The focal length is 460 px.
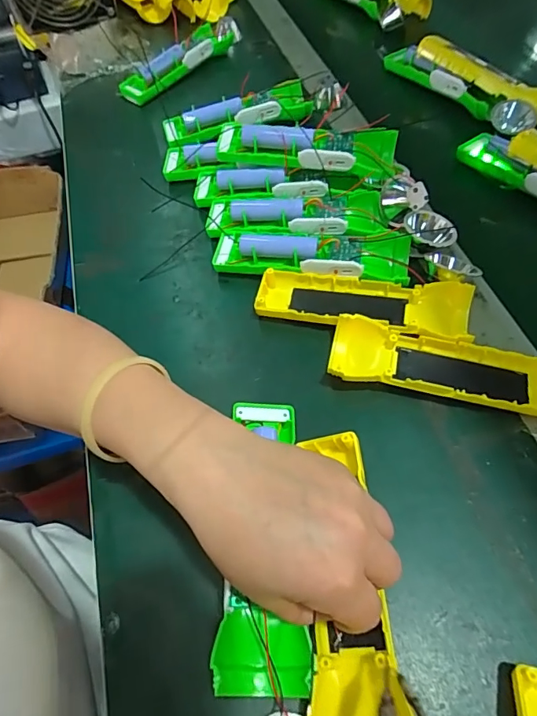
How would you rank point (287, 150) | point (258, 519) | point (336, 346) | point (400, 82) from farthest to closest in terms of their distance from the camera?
point (400, 82), point (287, 150), point (336, 346), point (258, 519)

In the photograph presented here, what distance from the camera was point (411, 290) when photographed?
1.195ft

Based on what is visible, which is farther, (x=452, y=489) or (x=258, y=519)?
(x=452, y=489)

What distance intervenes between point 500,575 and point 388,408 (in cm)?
11.9

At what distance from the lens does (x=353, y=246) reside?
385 millimetres

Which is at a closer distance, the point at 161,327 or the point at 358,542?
the point at 358,542

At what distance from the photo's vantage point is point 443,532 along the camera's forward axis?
29.1cm

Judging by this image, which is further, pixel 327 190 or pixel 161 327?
pixel 327 190

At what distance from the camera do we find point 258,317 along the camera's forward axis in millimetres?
380

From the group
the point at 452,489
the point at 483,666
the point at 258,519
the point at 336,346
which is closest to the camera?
the point at 258,519

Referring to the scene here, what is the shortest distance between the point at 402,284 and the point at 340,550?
0.232 metres

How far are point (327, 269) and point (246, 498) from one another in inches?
8.83

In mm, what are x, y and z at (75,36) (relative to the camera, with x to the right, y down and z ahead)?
(-246, -408, 569)

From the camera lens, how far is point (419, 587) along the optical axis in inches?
10.86

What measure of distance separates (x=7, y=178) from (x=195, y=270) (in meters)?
0.479

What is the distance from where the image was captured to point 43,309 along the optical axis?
0.289 m

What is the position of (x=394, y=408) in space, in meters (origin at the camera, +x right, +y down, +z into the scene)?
(0.090, 0.036, 0.334)

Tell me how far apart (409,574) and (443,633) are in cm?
3.3

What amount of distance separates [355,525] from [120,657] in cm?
16.9

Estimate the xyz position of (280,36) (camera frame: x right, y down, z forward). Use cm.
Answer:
(1.7, -47.6, 67.6)

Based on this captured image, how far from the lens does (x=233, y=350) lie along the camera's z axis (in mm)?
366

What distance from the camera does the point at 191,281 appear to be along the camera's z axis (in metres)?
0.402

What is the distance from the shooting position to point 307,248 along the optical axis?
380mm
